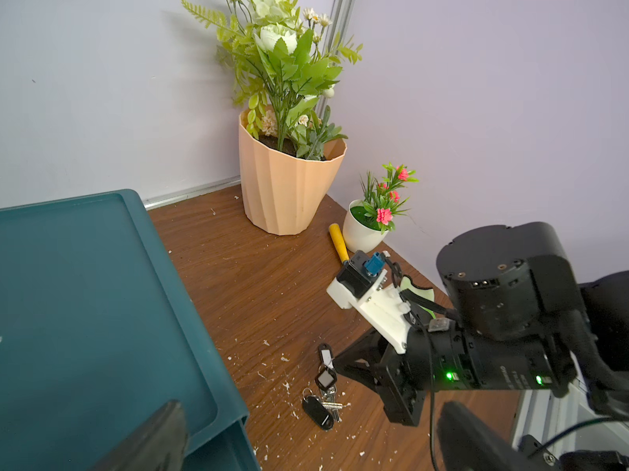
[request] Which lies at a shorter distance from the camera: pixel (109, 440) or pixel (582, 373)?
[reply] pixel (109, 440)
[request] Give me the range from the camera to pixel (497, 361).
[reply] ~19.5 centimeters
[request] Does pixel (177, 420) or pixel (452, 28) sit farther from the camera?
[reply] pixel (452, 28)
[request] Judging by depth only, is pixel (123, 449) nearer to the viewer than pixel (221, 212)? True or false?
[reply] true
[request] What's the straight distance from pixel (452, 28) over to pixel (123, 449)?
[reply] ~61.9 centimeters
